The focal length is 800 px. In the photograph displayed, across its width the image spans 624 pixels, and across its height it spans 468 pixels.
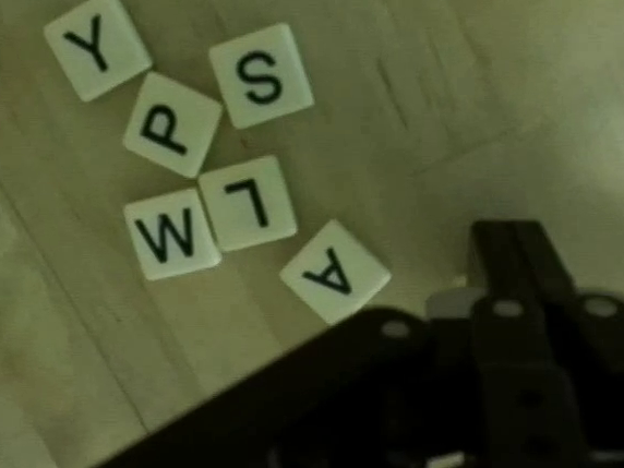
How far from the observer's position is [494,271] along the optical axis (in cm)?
14.2

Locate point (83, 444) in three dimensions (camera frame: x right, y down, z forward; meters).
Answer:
(-0.058, 0.054, 0.211)

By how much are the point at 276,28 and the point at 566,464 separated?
4.47 inches

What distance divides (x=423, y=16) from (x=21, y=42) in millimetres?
92

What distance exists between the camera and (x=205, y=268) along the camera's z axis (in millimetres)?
191

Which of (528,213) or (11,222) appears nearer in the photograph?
(528,213)

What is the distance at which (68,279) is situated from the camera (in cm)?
20.0

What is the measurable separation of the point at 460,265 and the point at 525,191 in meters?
0.02

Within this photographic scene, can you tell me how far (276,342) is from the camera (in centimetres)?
19.3

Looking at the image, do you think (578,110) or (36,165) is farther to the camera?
(36,165)

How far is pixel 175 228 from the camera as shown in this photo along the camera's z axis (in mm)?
185

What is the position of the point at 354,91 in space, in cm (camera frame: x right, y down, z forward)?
(0.9, -3.1, 17.3)

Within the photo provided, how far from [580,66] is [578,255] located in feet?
0.14

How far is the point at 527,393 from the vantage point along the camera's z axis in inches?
3.83

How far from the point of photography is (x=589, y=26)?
0.523 ft

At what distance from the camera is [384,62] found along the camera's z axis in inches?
6.69

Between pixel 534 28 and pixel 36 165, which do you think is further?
pixel 36 165

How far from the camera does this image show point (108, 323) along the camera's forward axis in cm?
20.0

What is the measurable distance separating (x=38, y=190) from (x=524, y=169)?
0.11 m

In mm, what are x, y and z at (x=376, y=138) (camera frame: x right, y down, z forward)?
(14, -21, 175)

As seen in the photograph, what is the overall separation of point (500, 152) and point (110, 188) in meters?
0.09
